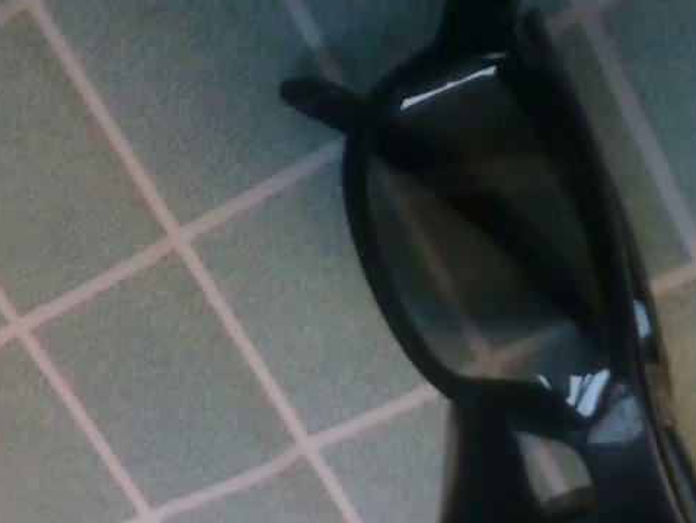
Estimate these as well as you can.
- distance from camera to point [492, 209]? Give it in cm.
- roughly 16 cm
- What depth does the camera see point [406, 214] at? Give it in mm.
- roughly 157 mm
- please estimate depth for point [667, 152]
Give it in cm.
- roughly 15 cm
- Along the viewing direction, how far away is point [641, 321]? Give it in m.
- roughly 0.16 m
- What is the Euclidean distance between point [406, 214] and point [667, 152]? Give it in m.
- roughly 0.04 m
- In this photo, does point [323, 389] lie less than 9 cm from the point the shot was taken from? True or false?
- false
